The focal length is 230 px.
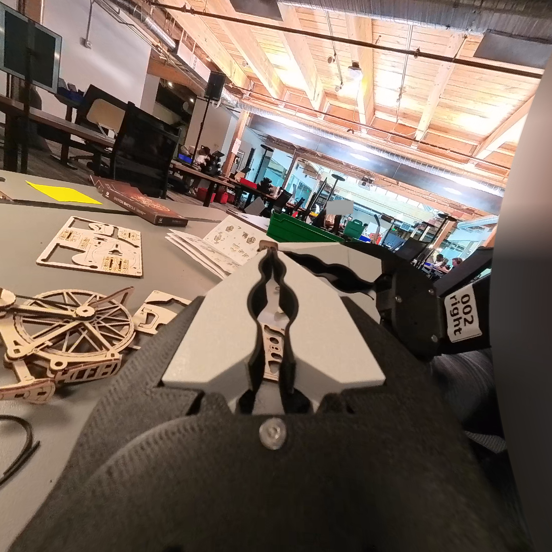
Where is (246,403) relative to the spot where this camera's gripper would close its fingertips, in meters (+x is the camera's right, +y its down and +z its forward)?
(-0.022, 0.112, 0.025)

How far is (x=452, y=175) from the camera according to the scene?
491.5 centimetres

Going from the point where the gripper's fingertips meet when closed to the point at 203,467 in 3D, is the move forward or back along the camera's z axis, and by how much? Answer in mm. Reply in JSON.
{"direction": "back", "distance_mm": 107}

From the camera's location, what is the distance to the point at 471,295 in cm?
16.9

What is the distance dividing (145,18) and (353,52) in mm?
3884

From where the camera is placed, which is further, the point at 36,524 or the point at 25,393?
the point at 25,393

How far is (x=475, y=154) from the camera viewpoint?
4707 millimetres

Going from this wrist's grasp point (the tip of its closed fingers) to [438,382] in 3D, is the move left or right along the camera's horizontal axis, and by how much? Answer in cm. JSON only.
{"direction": "right", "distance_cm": 16.9}

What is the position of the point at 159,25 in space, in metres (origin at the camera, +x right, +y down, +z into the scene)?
(-2.231, -4.799, 4.431)

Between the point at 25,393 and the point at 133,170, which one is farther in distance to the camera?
the point at 133,170

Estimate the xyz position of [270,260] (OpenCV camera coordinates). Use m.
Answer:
(-0.003, -0.008, 0.124)

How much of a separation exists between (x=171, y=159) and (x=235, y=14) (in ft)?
12.44

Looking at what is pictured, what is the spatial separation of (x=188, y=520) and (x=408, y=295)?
19.2cm

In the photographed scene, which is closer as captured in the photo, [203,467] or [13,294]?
[203,467]

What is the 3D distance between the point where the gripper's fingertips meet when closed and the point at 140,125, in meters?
2.20

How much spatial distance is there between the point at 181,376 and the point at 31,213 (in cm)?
40.6

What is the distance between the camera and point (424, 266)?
466.0 centimetres

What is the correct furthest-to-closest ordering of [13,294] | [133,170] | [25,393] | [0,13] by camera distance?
[133,170] > [0,13] > [13,294] > [25,393]

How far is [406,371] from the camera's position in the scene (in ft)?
0.22

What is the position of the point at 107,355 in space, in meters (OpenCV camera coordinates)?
(-0.111, 0.052, 0.153)

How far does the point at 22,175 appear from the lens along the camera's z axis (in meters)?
0.43

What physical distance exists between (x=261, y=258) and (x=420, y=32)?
4.74 metres

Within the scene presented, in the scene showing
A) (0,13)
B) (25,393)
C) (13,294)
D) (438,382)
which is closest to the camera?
(25,393)

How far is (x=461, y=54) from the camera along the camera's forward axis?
9.759 feet

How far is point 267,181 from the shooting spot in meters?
4.81

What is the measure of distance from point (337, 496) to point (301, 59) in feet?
18.99

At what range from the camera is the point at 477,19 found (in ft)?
5.85
